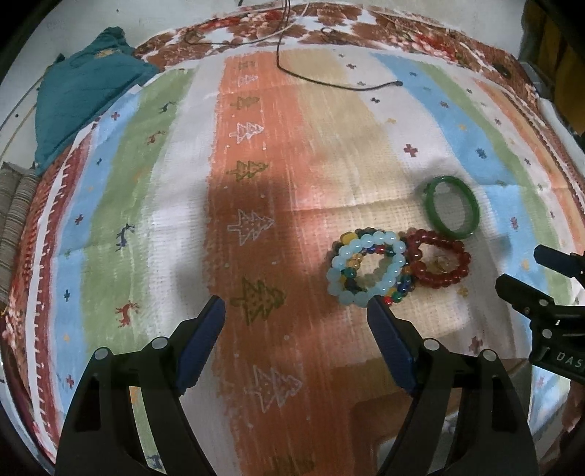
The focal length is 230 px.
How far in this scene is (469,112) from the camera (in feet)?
0.933

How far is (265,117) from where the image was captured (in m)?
0.255

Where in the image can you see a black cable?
(331, 85)

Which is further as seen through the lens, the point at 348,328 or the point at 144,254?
the point at 144,254

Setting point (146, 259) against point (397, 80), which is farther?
point (397, 80)

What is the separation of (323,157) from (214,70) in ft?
1.039

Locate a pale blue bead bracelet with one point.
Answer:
(365, 267)

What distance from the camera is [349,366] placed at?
0.152 m

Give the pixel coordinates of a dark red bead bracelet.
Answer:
(440, 263)

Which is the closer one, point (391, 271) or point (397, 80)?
point (391, 271)

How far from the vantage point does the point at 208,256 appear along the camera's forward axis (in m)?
0.185

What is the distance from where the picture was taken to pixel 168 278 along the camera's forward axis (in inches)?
6.98

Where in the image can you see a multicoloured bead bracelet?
[396, 289]

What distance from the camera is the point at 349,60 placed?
327 mm

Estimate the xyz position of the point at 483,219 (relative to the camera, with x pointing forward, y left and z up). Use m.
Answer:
(0.195, -0.220, 0.026)

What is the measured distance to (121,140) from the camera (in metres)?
0.263

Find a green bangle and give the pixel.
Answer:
(453, 207)

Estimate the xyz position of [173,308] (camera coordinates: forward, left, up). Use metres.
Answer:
(0.167, 0.107, -0.058)

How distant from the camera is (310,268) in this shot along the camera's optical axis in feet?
0.603

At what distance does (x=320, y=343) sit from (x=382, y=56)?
560 mm

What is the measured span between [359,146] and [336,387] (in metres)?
0.242

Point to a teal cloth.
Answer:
(80, 91)

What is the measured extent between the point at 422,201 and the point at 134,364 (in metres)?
0.259
